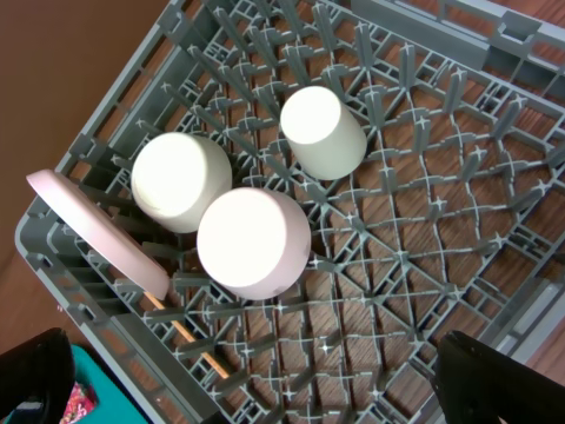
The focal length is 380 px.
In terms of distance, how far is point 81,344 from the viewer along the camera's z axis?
50.2cm

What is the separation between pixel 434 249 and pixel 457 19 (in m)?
0.227

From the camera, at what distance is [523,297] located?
1.177 ft

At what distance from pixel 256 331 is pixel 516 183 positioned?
31.0 centimetres

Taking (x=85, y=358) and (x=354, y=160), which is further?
(x=85, y=358)

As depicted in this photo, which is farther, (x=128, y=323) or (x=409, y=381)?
(x=128, y=323)

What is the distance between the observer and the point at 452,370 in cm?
9.1

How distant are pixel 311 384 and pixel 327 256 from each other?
0.450 feet

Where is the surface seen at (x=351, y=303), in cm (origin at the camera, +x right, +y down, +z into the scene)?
(7.3, 9.8, 41.5)

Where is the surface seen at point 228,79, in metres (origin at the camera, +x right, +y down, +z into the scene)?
(-0.065, -0.160, 0.455)

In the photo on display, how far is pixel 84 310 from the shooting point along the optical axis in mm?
421

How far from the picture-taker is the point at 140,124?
1.480ft

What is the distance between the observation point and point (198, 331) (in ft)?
1.484

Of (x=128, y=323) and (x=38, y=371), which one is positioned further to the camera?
(x=128, y=323)

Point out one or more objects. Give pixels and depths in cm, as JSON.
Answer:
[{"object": "cup", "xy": [326, 132], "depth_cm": 34.1}]

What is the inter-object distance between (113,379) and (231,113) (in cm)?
37.9

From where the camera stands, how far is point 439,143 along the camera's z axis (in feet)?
1.347

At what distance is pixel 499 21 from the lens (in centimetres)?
33.6
